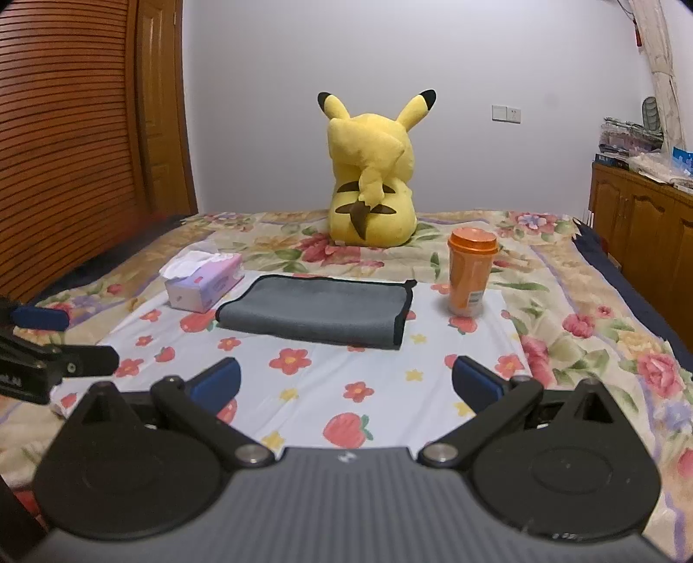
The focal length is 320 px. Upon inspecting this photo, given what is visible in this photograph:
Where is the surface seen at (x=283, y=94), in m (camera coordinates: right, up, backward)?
(-0.396, 1.129, -1.642)

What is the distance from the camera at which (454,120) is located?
1548 mm

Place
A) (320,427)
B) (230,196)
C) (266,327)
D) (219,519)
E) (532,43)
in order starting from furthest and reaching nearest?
(230,196) → (532,43) → (266,327) → (320,427) → (219,519)

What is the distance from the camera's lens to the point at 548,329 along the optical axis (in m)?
0.486

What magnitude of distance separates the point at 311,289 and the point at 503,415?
54.9 cm

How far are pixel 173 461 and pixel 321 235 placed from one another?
3.095ft

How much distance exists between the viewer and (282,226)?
1.079 meters

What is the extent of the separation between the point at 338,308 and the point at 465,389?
1.379 ft

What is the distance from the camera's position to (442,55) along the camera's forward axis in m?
1.382

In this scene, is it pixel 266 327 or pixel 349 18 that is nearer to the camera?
pixel 266 327

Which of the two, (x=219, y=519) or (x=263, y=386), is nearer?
(x=219, y=519)

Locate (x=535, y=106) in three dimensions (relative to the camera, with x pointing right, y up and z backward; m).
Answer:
(1.058, 1.010, -1.389)

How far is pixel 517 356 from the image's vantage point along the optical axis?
0.413 meters

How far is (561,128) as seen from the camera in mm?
1402

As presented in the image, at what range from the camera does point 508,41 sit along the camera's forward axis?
1246 millimetres

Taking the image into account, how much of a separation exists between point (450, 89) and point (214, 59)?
148.7 centimetres

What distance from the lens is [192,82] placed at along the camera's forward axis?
5.438 feet
